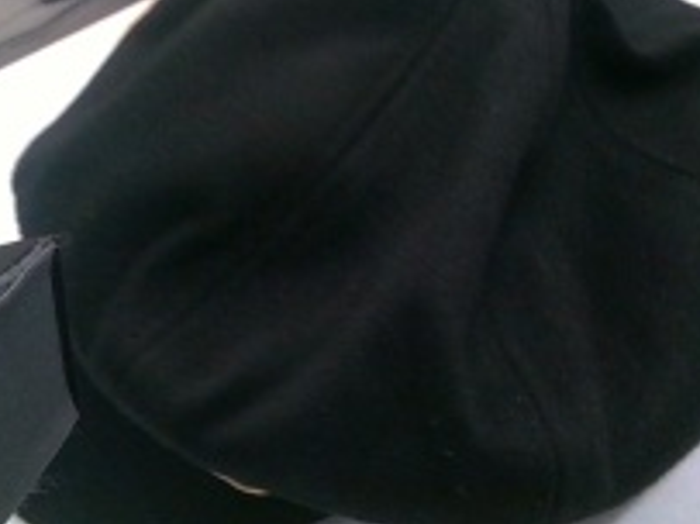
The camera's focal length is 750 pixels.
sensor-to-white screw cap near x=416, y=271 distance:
Not in frame.
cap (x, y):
x=432, y=160
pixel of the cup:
Not found.
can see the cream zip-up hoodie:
No.
